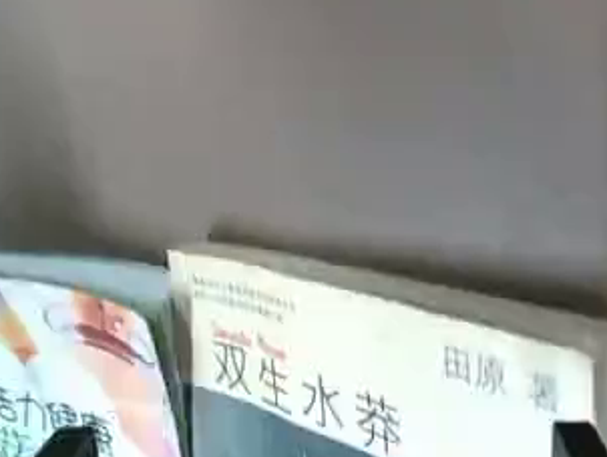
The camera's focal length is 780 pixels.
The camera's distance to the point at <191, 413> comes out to 29.8 cm.
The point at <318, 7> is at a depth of 22.6 cm.
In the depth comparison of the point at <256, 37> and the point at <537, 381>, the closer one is the point at <537, 381>.
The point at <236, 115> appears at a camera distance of 26.3 cm.
